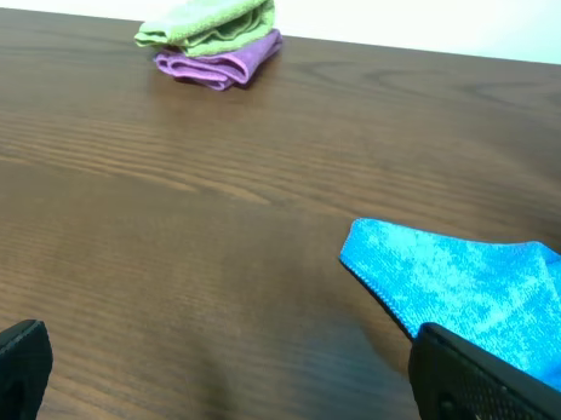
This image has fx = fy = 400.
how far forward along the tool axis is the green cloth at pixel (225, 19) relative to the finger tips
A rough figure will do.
414 mm.

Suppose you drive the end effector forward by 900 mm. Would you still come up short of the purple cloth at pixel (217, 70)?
No.

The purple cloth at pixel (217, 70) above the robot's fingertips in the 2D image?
Yes.

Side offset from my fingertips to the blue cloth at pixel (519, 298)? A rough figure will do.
188 mm right.

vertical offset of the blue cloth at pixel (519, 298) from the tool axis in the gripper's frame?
92 mm down.

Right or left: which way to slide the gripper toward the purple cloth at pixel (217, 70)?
Left.

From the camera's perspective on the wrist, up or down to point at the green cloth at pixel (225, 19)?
Up.

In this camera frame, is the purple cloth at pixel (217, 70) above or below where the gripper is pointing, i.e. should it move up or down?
Up.

